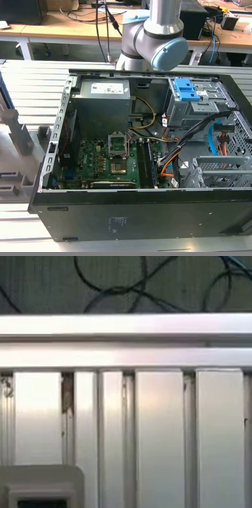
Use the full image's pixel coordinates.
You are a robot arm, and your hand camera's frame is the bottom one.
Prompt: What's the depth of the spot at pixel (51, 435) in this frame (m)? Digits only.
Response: 0.333

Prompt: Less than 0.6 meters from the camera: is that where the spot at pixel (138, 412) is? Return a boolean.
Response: true

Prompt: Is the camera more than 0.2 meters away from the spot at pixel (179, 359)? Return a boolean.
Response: true

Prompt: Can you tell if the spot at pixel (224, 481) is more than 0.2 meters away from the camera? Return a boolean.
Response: true

